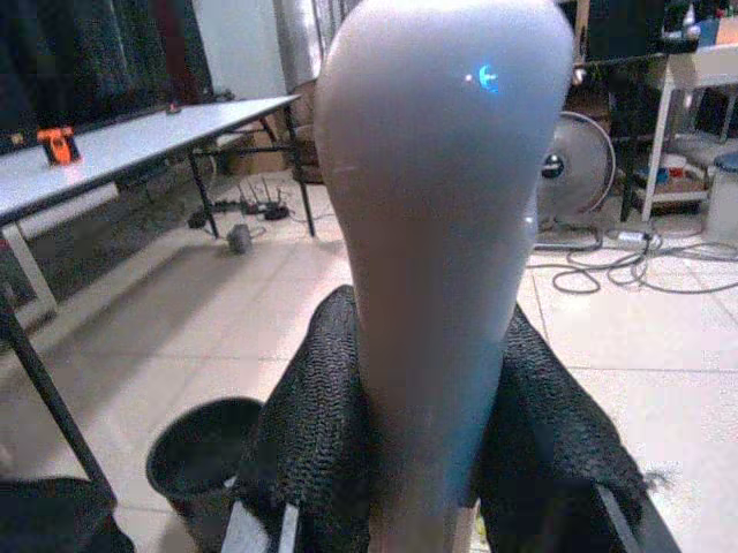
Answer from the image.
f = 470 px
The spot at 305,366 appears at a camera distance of 66 mm.
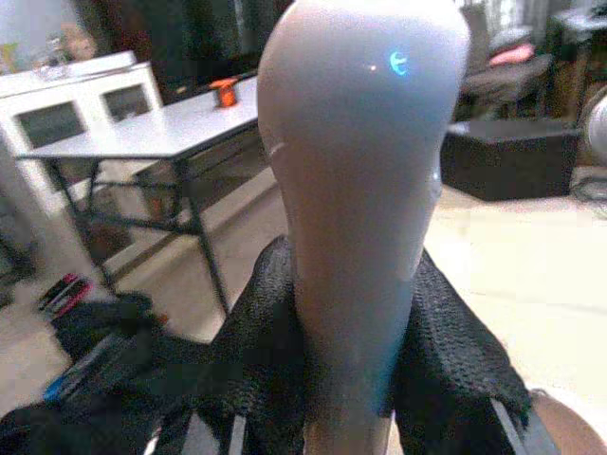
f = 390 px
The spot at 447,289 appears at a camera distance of 71 mm.
